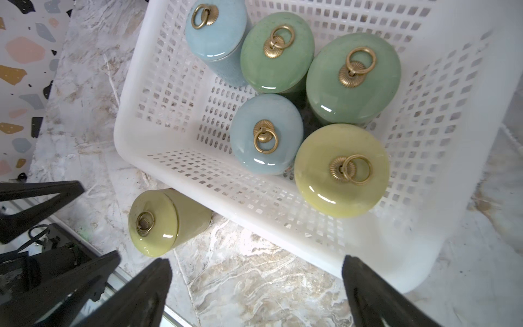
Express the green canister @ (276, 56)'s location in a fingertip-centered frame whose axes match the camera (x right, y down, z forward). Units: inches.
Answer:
0.7, -5.9, 3.4
